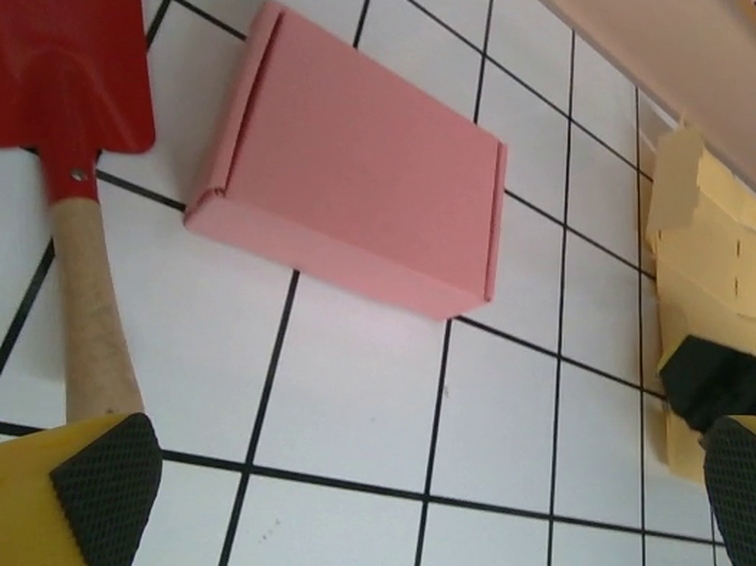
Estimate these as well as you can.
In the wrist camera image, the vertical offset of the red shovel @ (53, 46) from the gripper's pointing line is 4.0 cm up.
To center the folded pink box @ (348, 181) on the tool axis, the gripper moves 3.7 cm left and 2.2 cm down.
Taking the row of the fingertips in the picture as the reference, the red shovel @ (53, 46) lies above it.
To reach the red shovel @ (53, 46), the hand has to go left.
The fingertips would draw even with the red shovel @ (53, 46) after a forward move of 16.2 cm.
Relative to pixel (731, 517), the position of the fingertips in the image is higher.
